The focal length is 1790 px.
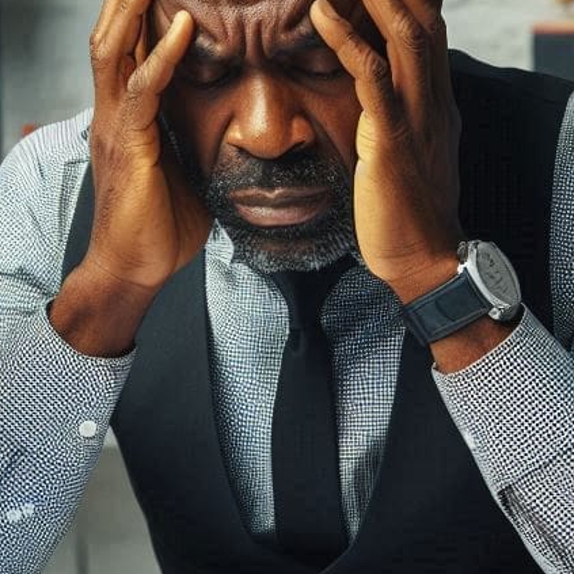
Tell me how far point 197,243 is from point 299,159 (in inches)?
4.3

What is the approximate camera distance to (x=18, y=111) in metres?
3.46

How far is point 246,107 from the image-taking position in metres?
1.23

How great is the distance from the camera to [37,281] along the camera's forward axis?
1.47 metres

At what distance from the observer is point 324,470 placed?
137cm

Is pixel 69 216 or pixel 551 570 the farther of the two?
pixel 69 216

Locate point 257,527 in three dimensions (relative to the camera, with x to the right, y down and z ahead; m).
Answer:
(-0.02, 0.19, 1.41)

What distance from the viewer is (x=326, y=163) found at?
1254mm

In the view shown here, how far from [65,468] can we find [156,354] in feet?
0.64

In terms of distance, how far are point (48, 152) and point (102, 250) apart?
31 centimetres

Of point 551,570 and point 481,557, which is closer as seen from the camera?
point 551,570

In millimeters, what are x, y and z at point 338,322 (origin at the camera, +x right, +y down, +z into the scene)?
(40, 28, 1402)

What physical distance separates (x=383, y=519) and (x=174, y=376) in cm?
20

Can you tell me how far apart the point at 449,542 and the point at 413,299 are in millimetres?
261

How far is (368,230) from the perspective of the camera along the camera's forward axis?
121 cm

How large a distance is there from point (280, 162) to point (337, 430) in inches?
9.9

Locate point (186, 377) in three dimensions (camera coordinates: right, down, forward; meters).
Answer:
(-0.08, 0.07, 1.40)

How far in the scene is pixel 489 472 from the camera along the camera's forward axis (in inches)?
44.7

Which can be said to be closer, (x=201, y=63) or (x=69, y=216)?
(x=201, y=63)

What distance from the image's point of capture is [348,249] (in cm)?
136

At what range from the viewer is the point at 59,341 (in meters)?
1.24
